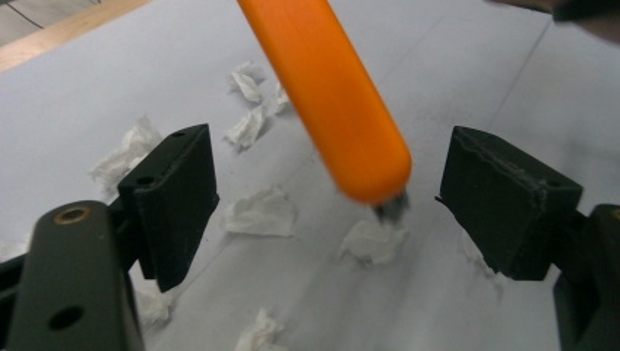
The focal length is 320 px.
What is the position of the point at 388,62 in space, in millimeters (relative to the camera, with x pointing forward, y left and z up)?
(287, -72, 102)

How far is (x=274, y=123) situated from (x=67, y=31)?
0.319m

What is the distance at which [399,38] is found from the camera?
30.9 cm

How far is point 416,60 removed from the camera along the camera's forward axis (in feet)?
0.940

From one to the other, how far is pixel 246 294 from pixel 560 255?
14.0 centimetres

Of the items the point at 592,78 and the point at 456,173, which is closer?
the point at 456,173

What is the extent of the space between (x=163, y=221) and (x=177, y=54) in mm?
279

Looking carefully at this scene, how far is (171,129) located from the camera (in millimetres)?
243

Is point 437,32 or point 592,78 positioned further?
point 437,32

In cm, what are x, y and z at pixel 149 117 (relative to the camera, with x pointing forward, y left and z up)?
(25.2, 12.7, 4.6)

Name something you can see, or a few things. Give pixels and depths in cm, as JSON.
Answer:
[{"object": "paper scraps", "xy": [261, 212], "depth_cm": 19.1}]

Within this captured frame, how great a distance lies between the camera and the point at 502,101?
25.1cm

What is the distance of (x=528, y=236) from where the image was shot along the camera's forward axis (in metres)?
0.073

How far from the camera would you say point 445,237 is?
0.183 m

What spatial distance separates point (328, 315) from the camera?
0.161 m

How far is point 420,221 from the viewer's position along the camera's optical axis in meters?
0.190

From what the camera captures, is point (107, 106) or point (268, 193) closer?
point (268, 193)

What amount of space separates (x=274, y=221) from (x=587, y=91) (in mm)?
274
